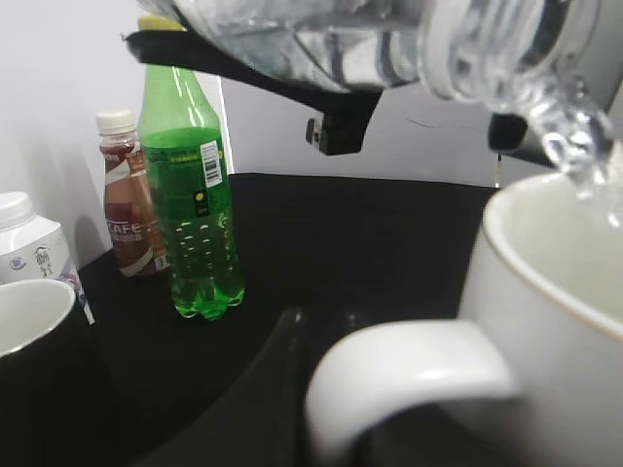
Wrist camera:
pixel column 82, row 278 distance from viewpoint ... 482 millimeters
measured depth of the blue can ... Can't see any blue can
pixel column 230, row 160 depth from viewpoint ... 775 millimeters
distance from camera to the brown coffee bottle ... 446 millimeters
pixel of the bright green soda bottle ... column 190, row 204
